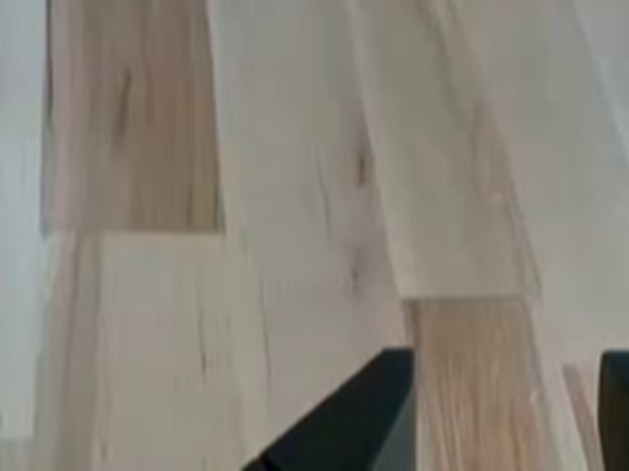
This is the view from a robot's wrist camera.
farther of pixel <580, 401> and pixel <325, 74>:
Pixel <325, 74>.
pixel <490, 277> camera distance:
0.231 m.
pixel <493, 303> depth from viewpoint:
0.227 m.
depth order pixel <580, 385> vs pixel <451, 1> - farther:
Pixel <451, 1>.
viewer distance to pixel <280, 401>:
0.198 m.
